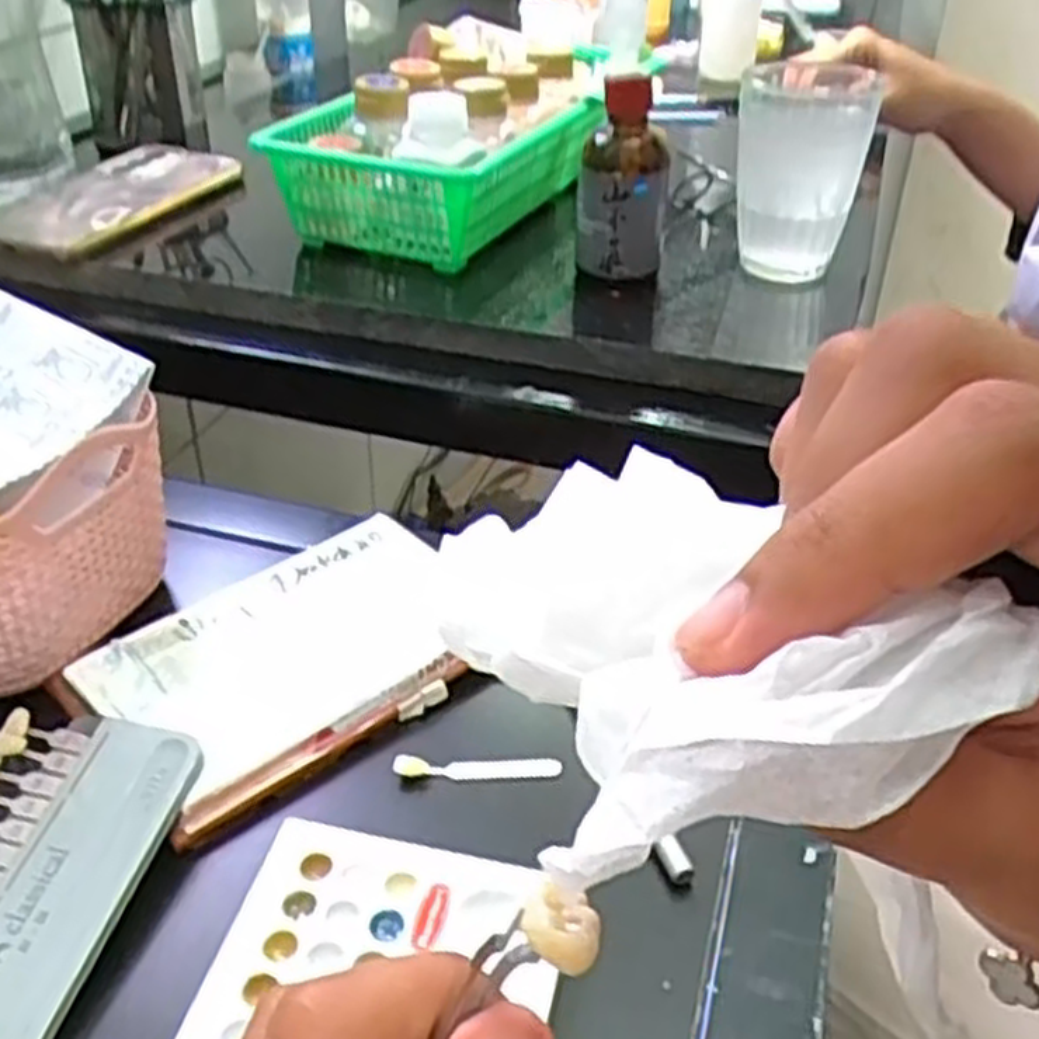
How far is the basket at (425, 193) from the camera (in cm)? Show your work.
Endpoints: (250, 143), (583, 147)
True size ~ 18.3 cm
Size in the image = sqrt((583 - 250)**2 + (147 - 143)**2) = 333 px
Focal length ~ 1080 px
Distance from the camera = focal length * true size / size in the image = 1080 * 18.3 / 333 = 59.4 cm
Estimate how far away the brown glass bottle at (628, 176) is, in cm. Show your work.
Endpoints: (634, 73), (612, 281)
True size ~ 10.2 cm
Size in the image = sqrt((634 - 612)**2 + (281 - 73)**2) = 209 px
Distance from the camera = focal length * true size / size in the image = 1080 * 10.2 / 209 = 52.7 cm
